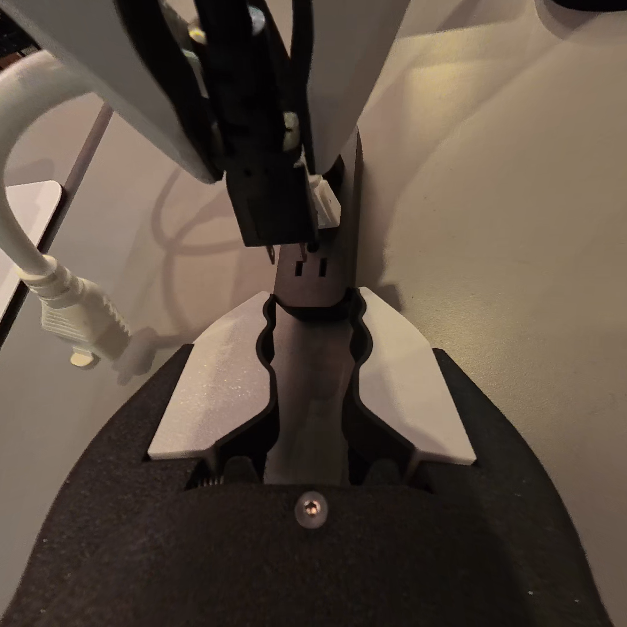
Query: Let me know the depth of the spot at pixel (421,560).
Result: 4.4 cm
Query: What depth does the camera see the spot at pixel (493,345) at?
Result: 12.9 cm
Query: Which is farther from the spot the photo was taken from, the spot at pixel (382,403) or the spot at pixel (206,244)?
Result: the spot at pixel (206,244)
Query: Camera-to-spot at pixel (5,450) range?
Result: 19.1 cm
